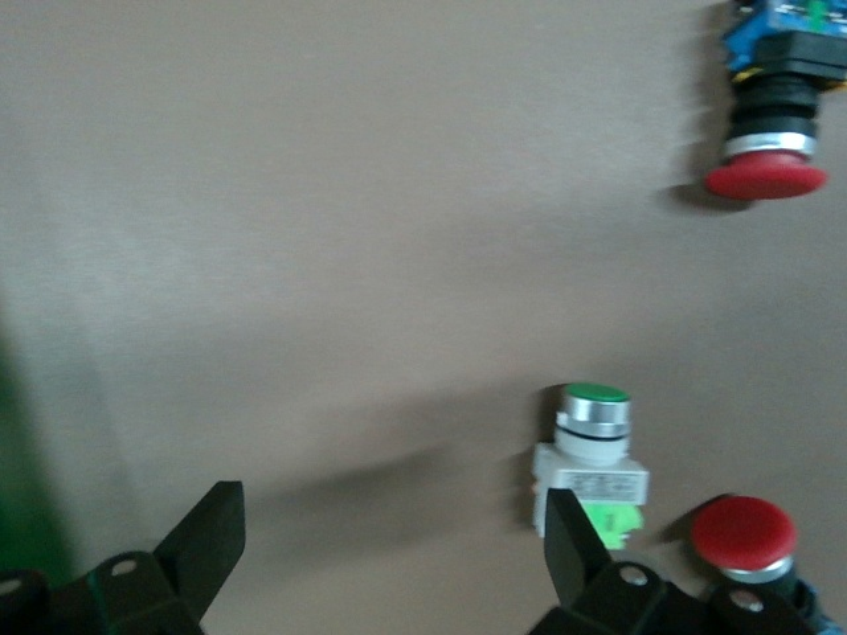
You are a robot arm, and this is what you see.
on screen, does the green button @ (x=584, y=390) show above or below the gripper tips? Above
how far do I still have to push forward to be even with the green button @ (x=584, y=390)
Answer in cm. 3.8
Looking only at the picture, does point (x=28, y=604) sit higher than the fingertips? No
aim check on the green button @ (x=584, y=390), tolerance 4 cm No
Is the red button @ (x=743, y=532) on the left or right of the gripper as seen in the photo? right
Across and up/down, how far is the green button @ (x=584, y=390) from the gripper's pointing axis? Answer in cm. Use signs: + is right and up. [7.1, 3.3]
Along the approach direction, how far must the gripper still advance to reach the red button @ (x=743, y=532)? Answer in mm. 45
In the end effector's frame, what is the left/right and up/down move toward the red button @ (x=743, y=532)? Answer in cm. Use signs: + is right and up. [14.2, -2.9]
